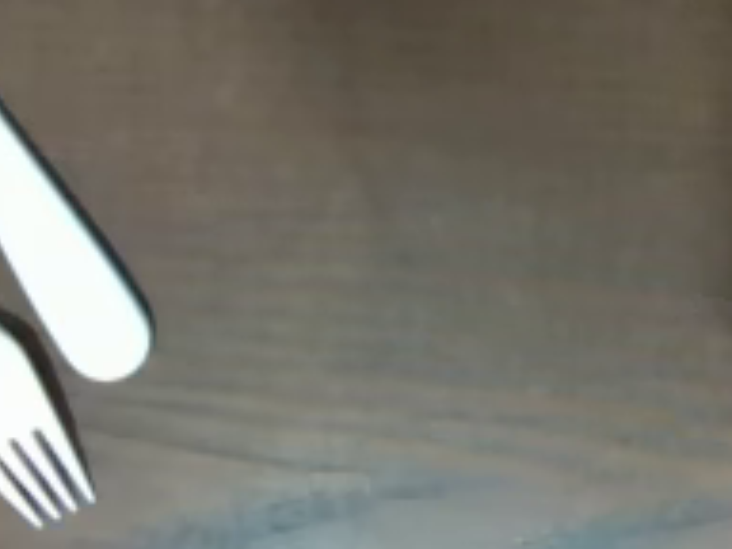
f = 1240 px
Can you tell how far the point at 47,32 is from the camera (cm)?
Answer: Approximately 31.9 cm
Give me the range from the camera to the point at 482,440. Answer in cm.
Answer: Approximately 31.2 cm
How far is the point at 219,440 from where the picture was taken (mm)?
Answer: Approximately 316 mm
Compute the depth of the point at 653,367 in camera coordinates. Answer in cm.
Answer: Approximately 30.9 cm
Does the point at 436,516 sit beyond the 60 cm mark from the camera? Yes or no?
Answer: No
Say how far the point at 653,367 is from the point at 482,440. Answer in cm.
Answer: Approximately 4.7 cm
